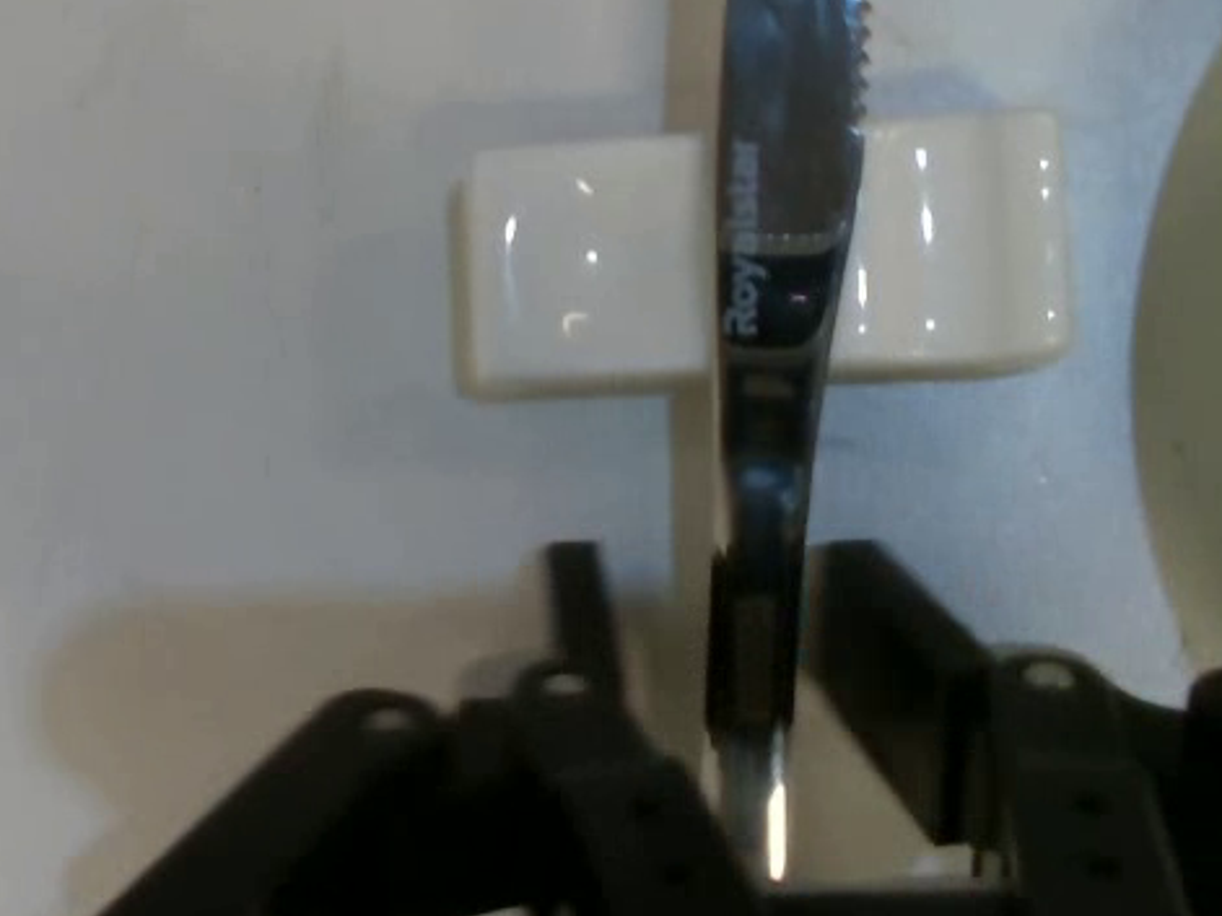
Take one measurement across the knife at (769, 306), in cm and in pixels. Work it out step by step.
Physical size: about 1.4 cm
Edges: (716, 305), (836, 309)
Size in the image = sqrt((836 - 716)^2 + (309 - 305)^2) = 120 px
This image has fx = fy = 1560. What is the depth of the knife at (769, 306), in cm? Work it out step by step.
Distance from the camera = focal length * physical size / size in the image = 1560 * 1.4 / 120 = 18.2 cm
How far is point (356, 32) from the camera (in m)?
0.221
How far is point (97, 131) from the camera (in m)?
0.225
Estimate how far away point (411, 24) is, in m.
0.220
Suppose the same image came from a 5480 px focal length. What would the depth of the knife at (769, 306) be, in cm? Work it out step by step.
Distance from the camera = focal length * physical size / size in the image = 5480 * 1.4 / 120 = 63.9 cm
